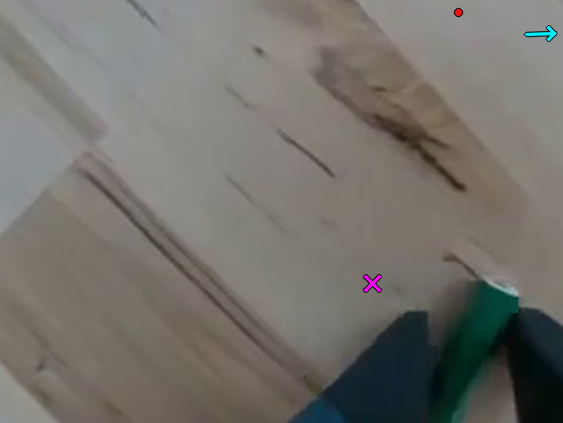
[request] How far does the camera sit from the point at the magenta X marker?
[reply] 100 mm.
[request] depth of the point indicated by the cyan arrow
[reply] 88 mm.
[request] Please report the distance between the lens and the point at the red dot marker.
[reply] 91 mm.
